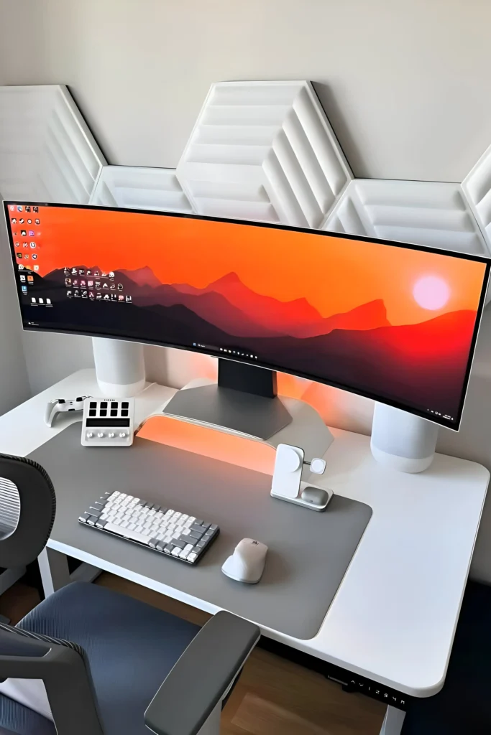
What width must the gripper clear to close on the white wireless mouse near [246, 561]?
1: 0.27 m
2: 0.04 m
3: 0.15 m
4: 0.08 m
4
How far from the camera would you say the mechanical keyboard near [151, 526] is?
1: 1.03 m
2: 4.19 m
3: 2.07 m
3
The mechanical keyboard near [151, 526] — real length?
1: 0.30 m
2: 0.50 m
1
